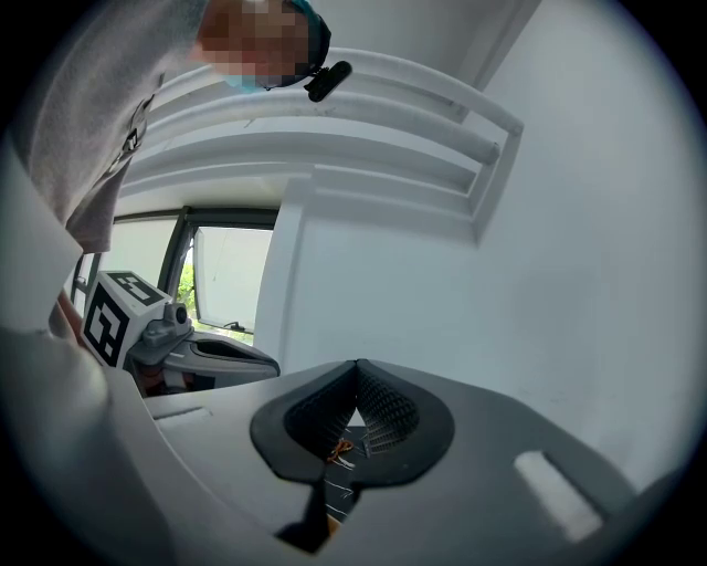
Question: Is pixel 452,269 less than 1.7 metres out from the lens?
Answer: Yes.

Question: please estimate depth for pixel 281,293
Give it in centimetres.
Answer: About 60.0 centimetres from the camera.

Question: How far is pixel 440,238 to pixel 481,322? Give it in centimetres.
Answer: Around 46.3 centimetres.

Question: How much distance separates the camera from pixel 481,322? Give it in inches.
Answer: Looks like 27.4 inches.

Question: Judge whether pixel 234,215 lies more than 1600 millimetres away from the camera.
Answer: No.

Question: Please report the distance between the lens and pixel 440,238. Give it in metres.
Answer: Its depth is about 0.747 metres.

